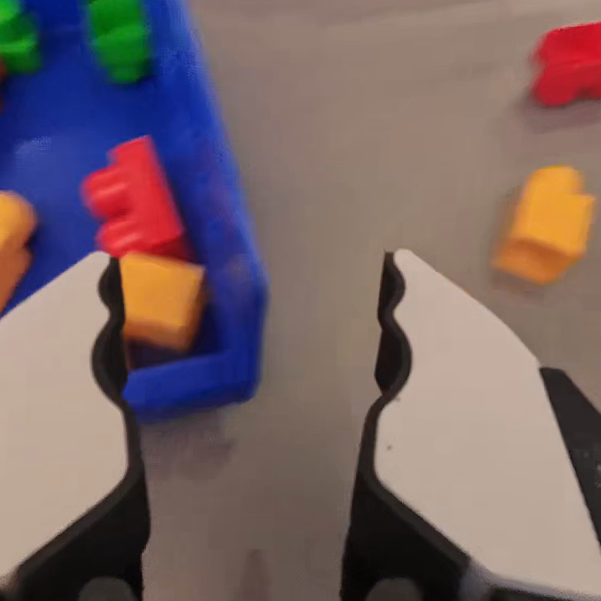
Operator: Looking at this photo, what's the depth of pixel (120, 19), in inches?
Robot: 12.7
Operator: how far away is pixel (304, 84) from the camera in this shot
In inches, please.
Robot: 14.0
Operator: Depth of pixel (218, 552) from the viewer, in inches?
Robot: 9.2
Operator: Looking at this photo, what's the depth of pixel (364, 245), in inches?
Robot: 12.1
Operator: Quick check: how far is pixel (272, 270) from pixel (364, 245), in inches?
Robot: 2.1
Operator: dist pixel (218, 552) to pixel (216, 479), in inches?
Robot: 1.2
